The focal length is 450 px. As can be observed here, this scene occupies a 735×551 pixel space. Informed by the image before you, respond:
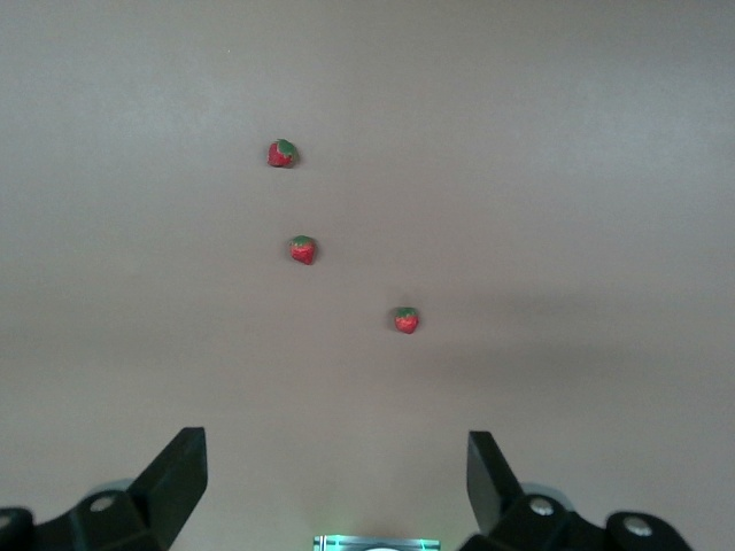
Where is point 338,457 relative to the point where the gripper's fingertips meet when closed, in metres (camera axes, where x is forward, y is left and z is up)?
(0.487, 0.037, -0.205)

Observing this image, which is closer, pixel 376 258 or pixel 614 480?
pixel 376 258

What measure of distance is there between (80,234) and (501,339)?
57.6 centimetres

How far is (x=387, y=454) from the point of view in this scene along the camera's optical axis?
2.138 ft

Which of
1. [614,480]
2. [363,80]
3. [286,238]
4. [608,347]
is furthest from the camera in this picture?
[614,480]

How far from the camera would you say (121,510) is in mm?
105

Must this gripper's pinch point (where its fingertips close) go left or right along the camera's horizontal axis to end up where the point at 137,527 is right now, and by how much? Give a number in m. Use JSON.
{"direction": "left", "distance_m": 0.043}

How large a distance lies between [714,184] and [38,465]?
1017 millimetres

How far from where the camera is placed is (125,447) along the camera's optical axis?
0.641 m

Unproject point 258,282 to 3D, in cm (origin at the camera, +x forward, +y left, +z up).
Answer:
(59.2, 14.8, -0.8)

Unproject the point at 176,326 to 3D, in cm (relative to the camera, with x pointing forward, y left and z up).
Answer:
(60.2, 26.4, -6.7)

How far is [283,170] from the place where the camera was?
560mm

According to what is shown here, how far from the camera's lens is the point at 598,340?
61.8 centimetres

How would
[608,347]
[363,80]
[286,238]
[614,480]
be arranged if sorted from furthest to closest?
[614,480] > [608,347] > [286,238] > [363,80]

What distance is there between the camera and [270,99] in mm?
539

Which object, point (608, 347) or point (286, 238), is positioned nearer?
point (286, 238)

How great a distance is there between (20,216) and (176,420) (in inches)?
13.32

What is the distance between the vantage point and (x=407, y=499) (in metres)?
0.670

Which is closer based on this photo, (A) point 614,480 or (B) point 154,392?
(B) point 154,392

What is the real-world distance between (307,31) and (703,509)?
2.936 feet

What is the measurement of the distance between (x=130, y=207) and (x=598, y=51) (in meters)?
0.613

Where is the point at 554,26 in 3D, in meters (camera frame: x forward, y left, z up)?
(0.525, -0.219, 0.299)

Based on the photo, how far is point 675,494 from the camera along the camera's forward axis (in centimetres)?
67.8

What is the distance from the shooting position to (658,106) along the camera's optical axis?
548mm

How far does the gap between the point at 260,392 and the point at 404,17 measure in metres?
0.518

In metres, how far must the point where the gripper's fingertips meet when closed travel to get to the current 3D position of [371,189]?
0.438

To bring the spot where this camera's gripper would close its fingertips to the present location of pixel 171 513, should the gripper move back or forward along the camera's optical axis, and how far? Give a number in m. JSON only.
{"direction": "back", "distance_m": 0.040}
